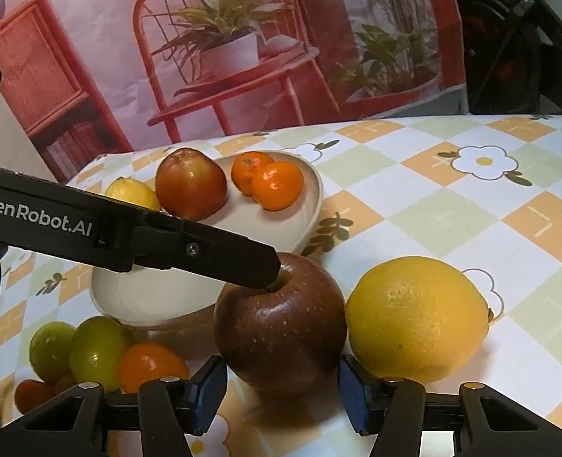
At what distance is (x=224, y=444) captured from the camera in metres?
0.164

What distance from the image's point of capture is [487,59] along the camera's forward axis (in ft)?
3.315

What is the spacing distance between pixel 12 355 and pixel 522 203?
461 mm

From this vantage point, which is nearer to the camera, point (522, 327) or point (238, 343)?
point (238, 343)

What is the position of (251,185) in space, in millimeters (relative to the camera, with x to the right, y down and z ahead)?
(-23, -34, 293)

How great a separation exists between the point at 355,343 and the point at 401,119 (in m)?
0.301

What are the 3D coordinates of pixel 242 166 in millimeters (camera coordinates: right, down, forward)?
(-32, -53, 312)

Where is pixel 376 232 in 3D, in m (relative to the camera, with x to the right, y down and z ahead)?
(0.065, 0.002, 0.249)

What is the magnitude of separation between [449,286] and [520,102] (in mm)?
1221

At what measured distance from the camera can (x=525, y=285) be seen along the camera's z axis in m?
0.174

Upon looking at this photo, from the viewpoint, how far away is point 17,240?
0.082 m

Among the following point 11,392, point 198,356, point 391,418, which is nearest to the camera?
point 391,418

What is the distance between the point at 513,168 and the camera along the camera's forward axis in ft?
0.840

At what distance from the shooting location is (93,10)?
660 millimetres

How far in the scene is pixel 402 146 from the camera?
1.079ft

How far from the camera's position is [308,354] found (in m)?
0.127

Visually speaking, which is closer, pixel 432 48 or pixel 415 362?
pixel 415 362

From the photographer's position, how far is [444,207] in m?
0.246

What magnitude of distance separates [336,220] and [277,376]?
16.3 cm

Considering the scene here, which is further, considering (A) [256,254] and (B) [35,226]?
(A) [256,254]

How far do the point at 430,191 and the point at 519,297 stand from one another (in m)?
0.114

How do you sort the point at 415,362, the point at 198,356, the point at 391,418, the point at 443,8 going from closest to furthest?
the point at 391,418 → the point at 415,362 → the point at 198,356 → the point at 443,8

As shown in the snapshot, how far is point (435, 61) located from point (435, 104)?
0.146 meters
